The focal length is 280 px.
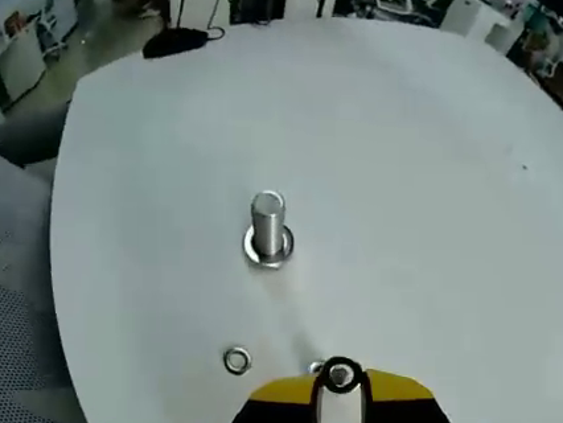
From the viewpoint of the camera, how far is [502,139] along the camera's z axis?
0.330m

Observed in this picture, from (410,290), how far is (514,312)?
0.124 metres

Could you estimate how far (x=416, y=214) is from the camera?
9.36 inches

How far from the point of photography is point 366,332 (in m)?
0.181

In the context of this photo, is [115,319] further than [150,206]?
No

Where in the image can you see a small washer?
(340, 373)

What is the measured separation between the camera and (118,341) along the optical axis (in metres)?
0.170

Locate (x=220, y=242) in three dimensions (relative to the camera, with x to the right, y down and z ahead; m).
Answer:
(-0.049, 0.023, 0.216)

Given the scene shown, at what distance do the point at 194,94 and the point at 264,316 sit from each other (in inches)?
10.92

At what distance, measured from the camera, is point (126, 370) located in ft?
0.521

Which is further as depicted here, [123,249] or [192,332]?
[123,249]

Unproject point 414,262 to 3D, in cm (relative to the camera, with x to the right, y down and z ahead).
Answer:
(11.0, 4.1, 21.2)

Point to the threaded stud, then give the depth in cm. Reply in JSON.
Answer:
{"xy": [270, 225], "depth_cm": 16.1}

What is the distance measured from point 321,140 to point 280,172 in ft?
0.200

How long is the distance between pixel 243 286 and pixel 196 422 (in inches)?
4.19

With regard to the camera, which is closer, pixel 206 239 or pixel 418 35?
pixel 206 239

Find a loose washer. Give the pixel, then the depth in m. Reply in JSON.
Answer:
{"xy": [237, 358], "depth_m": 0.170}

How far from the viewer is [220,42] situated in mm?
409

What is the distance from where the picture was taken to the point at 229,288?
196 millimetres

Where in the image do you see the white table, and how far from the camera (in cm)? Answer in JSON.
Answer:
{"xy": [456, 197], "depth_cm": 25.3}

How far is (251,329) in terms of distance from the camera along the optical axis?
0.181 meters
